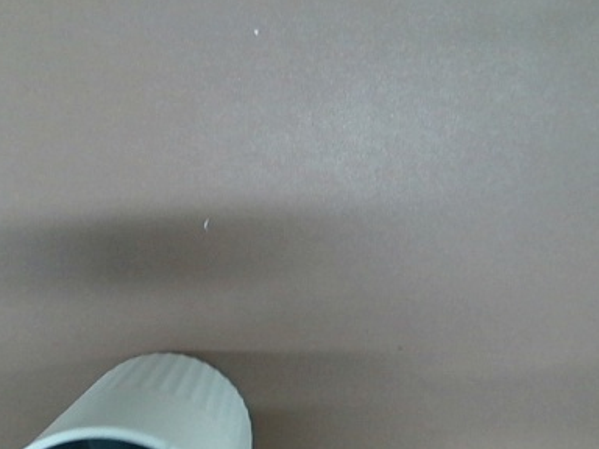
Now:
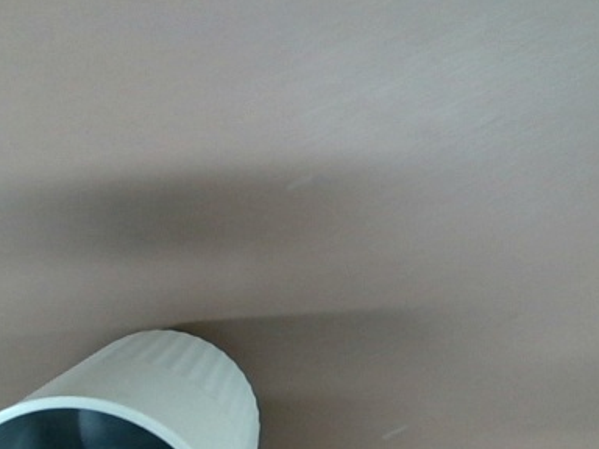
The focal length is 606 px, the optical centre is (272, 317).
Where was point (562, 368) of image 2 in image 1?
[449, 391]
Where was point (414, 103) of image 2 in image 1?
[306, 154]
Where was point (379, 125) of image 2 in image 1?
[277, 172]
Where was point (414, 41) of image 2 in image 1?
[305, 100]
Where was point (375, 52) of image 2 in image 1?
[271, 109]
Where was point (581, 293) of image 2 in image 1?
[461, 323]
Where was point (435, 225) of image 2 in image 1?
[330, 261]
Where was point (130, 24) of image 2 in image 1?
[51, 80]
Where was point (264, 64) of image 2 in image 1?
[173, 118]
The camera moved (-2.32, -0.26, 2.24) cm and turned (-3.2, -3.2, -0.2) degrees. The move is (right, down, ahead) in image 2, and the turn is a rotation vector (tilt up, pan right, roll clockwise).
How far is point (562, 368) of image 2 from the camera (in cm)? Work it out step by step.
In image 1: (449, 391)
Lens distortion: small
Corrected for the turn = (449, 391) rotated by (3.2, 3.2, 0.2) degrees = (485, 359)
Disparity in x = 485 - 562 = -77 px
Pixels from centre = 485 - 272 = 213 px
Depth = (focal length * move right - pixels from centre * move ahead) / disparity = (606 * (-2.32) - 213 * 2.24) / (-77) = (-1405.92 - 477.12) / (-77) = -1883.04 / (-77) = 24.5 cm
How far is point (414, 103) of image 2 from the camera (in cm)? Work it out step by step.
In image 1: (306, 154)
Lens distortion: small
Corrected for the turn = (306, 154) rotated by (3.2, 3.2, 0.2) degrees = (342, 116)
Disparity in x = 342 - 414 = -72 px
Pixels from centre = 342 - 272 = 70 px
Depth = (focal length * move right - pixels from centre * move ahead) / disparity = (606 * (-2.32) - 70 * 2.24) / (-72) = (-1405.92 - 156.8) / (-72) = -1562.72 / (-72) = 21.7 cm
